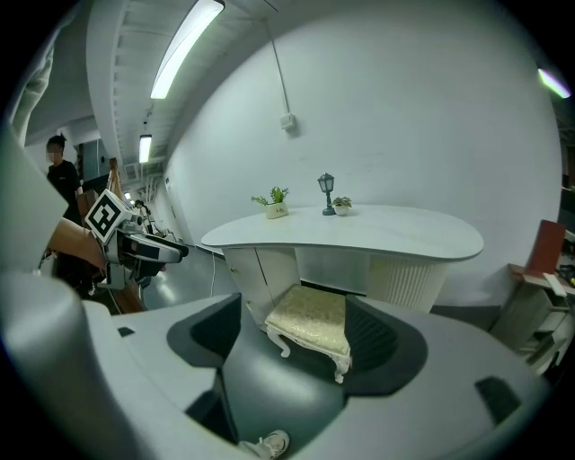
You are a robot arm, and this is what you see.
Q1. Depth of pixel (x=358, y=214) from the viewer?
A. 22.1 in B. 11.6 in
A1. A.

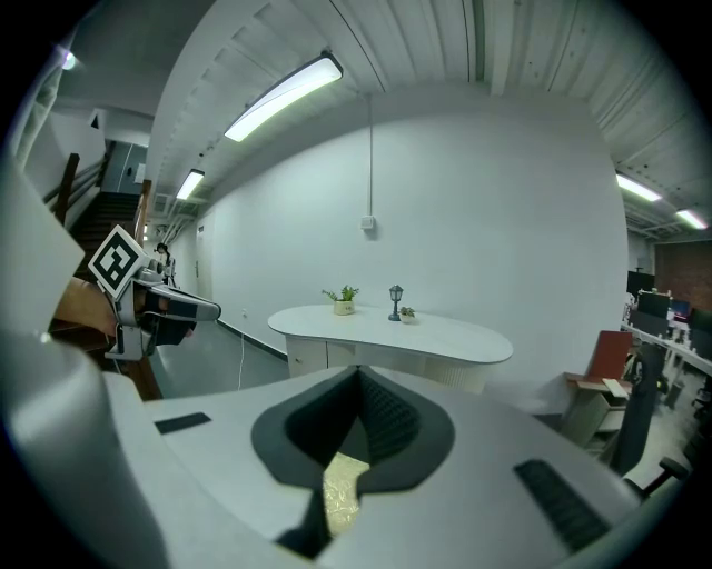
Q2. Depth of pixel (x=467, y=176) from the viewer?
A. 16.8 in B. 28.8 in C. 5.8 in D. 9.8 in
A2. B.

